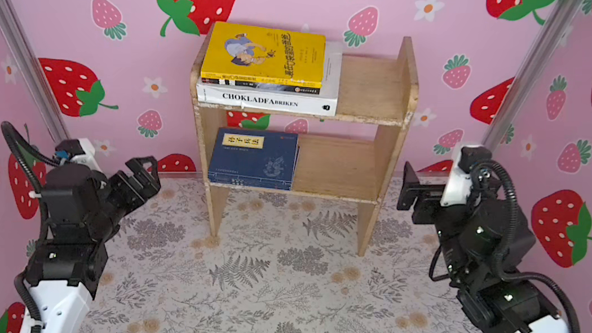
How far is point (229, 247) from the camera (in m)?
1.076
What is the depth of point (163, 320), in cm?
94.8
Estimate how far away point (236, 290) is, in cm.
99.8
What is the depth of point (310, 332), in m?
0.930
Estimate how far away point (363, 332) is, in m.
0.932
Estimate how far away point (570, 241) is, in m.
0.888
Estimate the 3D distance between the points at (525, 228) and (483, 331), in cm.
14.1
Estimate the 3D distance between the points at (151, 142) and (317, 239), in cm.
54.6
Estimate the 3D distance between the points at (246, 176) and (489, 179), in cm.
47.3
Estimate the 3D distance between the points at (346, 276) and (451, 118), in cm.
54.1
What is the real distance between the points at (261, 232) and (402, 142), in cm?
46.4
